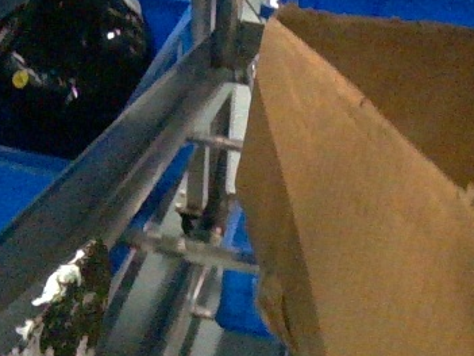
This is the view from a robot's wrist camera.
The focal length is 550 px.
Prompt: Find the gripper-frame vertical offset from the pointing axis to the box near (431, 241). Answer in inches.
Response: down: 2.9 inches

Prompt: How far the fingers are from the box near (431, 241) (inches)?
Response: 4.7 inches

